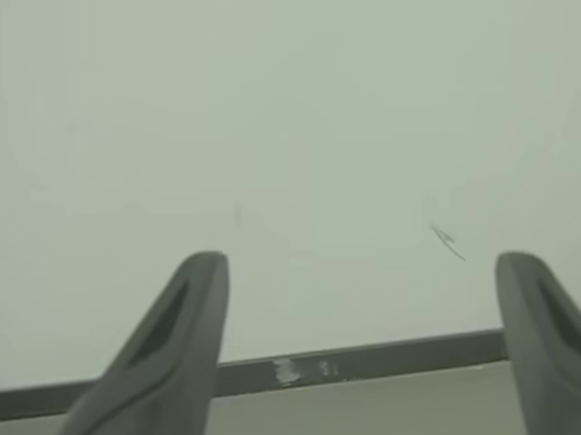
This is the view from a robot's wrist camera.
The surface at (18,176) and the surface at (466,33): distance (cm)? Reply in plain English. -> As the crow flies, the surface at (18,176) to the surface at (466,33) is 42.5 cm.
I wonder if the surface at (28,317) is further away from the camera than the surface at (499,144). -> Yep.
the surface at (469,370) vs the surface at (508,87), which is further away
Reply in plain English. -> Of the surface at (469,370) and the surface at (508,87), the one farther from the camera is the surface at (469,370).
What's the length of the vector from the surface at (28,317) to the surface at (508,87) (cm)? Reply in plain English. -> A straight line from the surface at (28,317) to the surface at (508,87) would be 53.9 cm long.
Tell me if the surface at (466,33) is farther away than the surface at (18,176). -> Nope.
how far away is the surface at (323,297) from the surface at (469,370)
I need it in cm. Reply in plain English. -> The Euclidean distance from the surface at (469,370) to the surface at (323,297) measures 18.0 cm.
